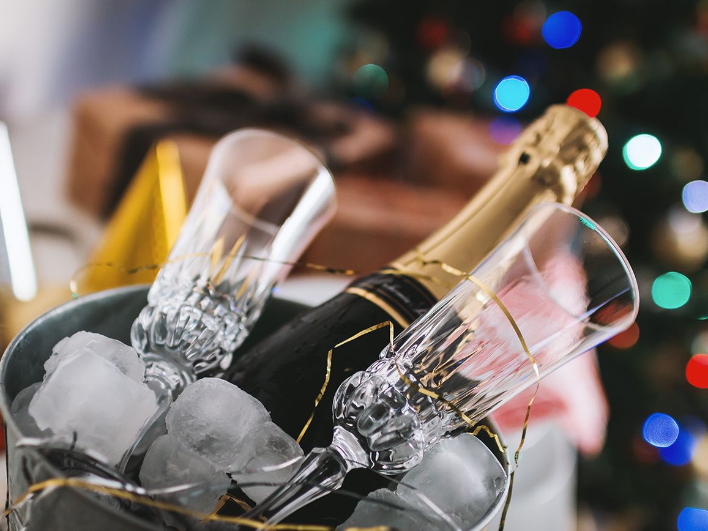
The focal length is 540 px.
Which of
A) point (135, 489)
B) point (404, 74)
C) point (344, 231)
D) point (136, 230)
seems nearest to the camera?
point (135, 489)

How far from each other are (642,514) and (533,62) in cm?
149

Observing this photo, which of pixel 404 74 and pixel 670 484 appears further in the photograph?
pixel 404 74

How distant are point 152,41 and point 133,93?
1283 millimetres

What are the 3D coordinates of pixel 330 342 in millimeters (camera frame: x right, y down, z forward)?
(-18, 61, 424)

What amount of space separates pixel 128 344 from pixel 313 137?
1670mm

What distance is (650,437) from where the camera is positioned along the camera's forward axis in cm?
146

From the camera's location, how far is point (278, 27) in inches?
141

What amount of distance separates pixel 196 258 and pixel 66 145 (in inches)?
90.4

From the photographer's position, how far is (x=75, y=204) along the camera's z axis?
6.33 ft

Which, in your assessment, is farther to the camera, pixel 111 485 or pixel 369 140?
pixel 369 140

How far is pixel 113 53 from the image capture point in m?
2.81

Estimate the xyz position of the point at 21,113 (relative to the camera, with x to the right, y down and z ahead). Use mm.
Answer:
(-1466, -669, 2357)

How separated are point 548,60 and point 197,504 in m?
1.91

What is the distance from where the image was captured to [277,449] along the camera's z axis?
0.85 ft

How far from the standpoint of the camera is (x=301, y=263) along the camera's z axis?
13.6 inches

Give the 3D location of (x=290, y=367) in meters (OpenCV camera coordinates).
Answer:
(-0.05, 0.08, 0.41)

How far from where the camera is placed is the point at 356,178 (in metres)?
1.82

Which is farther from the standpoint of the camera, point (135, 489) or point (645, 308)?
point (645, 308)

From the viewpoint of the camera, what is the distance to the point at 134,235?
1.98 feet

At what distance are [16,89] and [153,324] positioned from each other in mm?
2437

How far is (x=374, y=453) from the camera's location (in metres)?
0.27

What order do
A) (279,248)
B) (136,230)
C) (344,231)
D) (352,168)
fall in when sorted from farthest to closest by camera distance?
(352,168) → (344,231) → (136,230) → (279,248)
